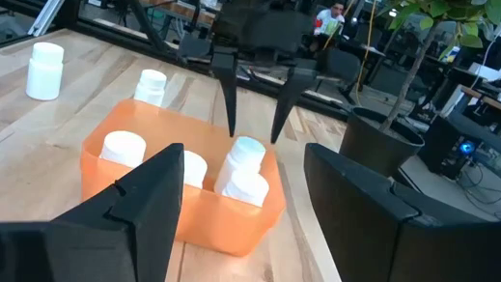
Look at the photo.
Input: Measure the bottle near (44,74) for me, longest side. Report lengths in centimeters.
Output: Approx. 7.7 cm
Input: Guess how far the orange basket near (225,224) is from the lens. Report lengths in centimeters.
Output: Approx. 27.8 cm
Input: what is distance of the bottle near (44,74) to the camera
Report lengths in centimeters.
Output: Approx. 40.7 cm
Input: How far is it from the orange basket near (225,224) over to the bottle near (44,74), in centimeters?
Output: Approx. 30.4 cm
